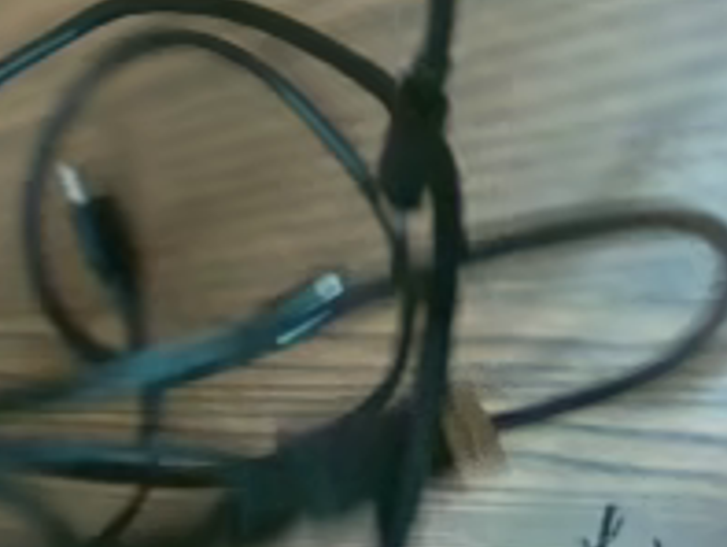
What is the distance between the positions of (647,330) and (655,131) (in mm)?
54

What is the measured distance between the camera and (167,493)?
1.264 ft

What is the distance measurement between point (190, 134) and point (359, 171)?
0.202 ft

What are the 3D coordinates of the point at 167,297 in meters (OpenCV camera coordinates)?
(-0.065, 0.008, 0.390)

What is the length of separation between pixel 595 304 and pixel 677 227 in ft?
0.096

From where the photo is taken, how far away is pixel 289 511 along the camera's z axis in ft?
1.215

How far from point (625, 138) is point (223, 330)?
0.134 meters

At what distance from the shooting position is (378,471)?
0.361m

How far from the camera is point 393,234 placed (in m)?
0.364

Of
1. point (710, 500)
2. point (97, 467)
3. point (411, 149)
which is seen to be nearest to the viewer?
point (710, 500)

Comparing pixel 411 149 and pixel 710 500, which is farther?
pixel 411 149

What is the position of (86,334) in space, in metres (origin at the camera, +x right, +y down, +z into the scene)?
(-0.094, 0.021, 0.401)

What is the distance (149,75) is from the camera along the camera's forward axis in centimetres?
39.8

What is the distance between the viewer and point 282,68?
381mm

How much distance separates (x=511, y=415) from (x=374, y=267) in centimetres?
5.8

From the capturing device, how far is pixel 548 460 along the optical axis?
344 mm

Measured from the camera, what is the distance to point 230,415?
0.379 m

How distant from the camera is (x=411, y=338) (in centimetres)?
36.0

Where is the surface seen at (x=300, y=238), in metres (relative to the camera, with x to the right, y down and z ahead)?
(-0.021, -0.011, 0.374)

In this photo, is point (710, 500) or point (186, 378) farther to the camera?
point (186, 378)

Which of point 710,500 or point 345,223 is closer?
point 710,500

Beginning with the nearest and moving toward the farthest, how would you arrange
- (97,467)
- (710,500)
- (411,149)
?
(710,500) → (411,149) → (97,467)

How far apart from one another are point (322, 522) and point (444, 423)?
0.159 ft
